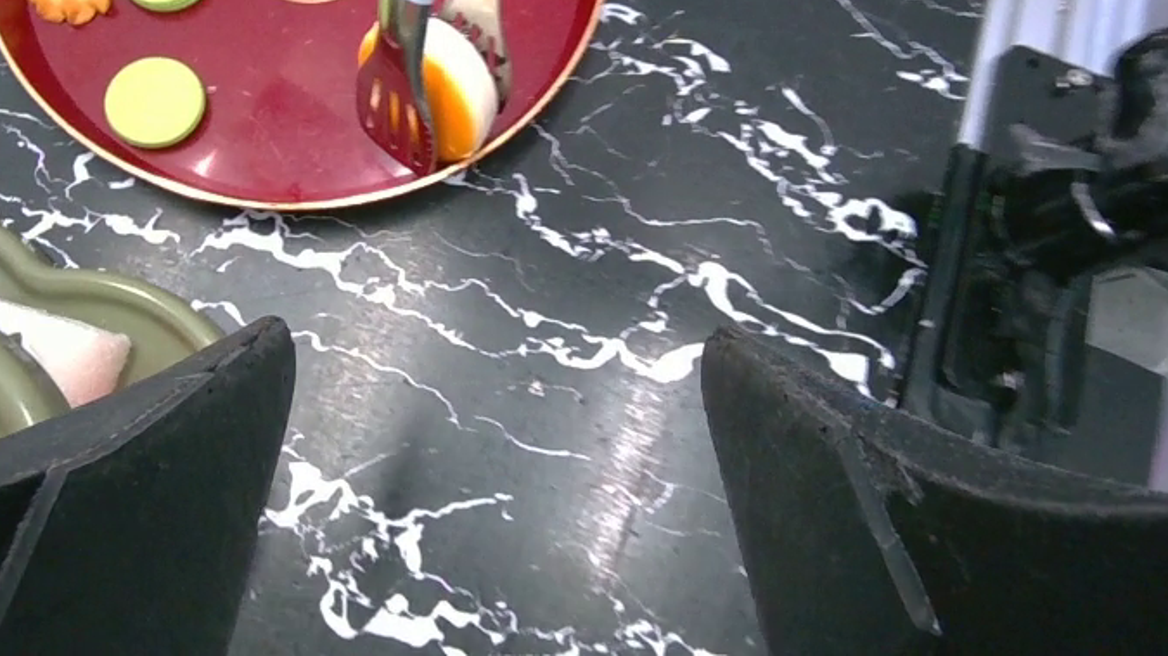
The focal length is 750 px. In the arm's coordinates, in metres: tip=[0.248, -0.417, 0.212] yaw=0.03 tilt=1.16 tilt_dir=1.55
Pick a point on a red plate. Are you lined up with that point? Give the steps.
Red plate: pixel (279, 154)
Where the gripper would land if it went straight down: (451, 409)
Gap right in the picture: about -0.084 m
Gap up in the picture: about 0.117 m
Picture right, in the arm's axes = (cos(yaw), sin(yaw)) = (cos(0.03), sin(0.03)) = (1.000, 0.030)
Picture up, in the arm's axes = (-sin(yaw), cos(yaw)) = (-0.030, 1.000)
Move = gap right * picture right + gap up * picture up = -0.084 * (1.000, 0.030) + 0.117 * (-0.030, 1.000) = (-0.088, 0.114) m
New position = tip + move = (0.248, -0.417) + (-0.088, 0.114) = (0.160, -0.303) m
Distance to move = sqrt((-0.088)^2 + 0.114^2) = 0.144 m
Lined up (within 0.02 m)? 0.144 >= 0.02, so no
